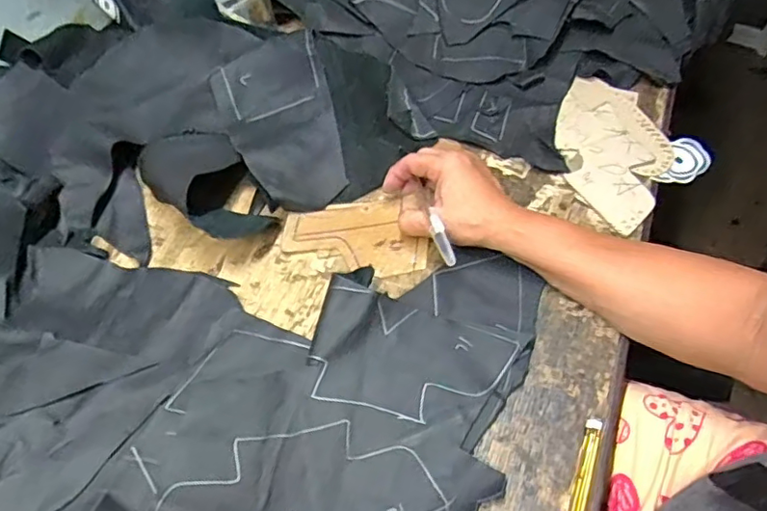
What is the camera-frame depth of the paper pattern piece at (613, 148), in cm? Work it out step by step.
Opposite edges: (559, 107), (655, 203)
Actual span across the view ~ 12.7 cm
Span in pixels = sqrt((655 - 559)**2 + (203 - 107)**2) = 136 px
Focal length ~ 580 px
Depth = focal length * actual span / span in pixels = 580 * 12.7 / 136 = 54.2 cm
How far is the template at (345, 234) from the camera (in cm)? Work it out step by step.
Opposite edges: (279, 238), (427, 265)
Actual span across the view ~ 13.1 cm
Span in pixels = sqrt((427 - 279)**2 + (265 - 238)**2) = 150 px
Depth = focal length * actual span / span in pixels = 580 * 13.1 / 150 = 50.7 cm
